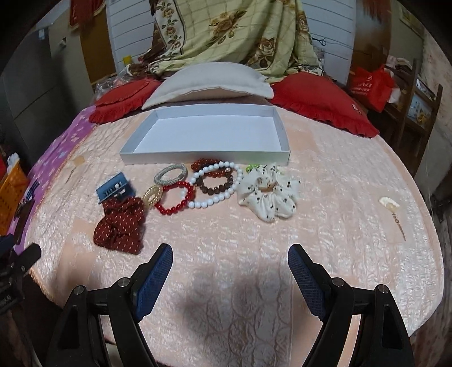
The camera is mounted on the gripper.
Query: How wide should I open the fingers to get around the cream scrunchie near (278, 201)?
Result: 82 millimetres
Query: Depth reading at the cream scrunchie near (278, 201)?
Result: 221 millimetres
Query: Estimate the distance between the camera and the box near (247, 134).
Result: 366 millimetres
Query: How far is the red scrunchie near (116, 231) from me, looking through this camera?
Result: 204 millimetres
